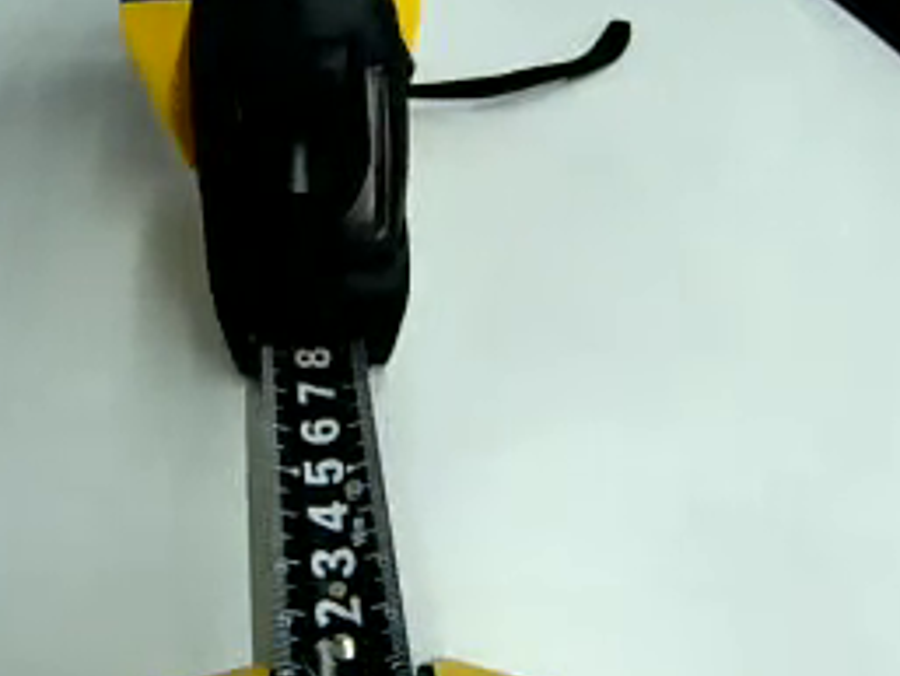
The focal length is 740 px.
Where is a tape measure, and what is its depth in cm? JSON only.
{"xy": [337, 653], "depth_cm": 11.5}
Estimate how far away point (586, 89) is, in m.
0.271
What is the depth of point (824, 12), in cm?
35.3
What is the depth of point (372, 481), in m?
0.140
